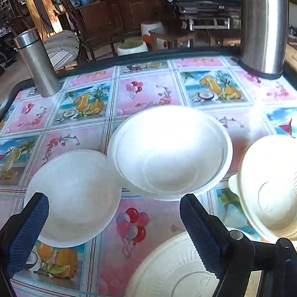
Input: Depth reading at the glossy cloth seen at (139,102)? Measure in metres. No need to be exact. Reply in plain English.
Output: The depth at the glossy cloth seen at (139,102) is 0.38 meters.
Input: the depth at the surface at (88,22)? Measure in metres. No need to be exact. Reply in plain English.
Output: The photo places the surface at (88,22) at a depth of 2.35 meters.
Input: Looking at this photo, what's the depth of the surface at (66,290)? Measure in metres. No need to be exact. Reply in plain English.
Output: The z-distance from the camera to the surface at (66,290) is 0.17 meters.
Input: For this image, is the surface at (53,89) less than 0.2 meters away from the camera?
Output: no
Input: Compared with the surface at (206,140), is the surface at (99,73) closer to the camera?
Output: no
Input: The surface at (217,123) is less than 0.1 meters from camera, true?
Output: no
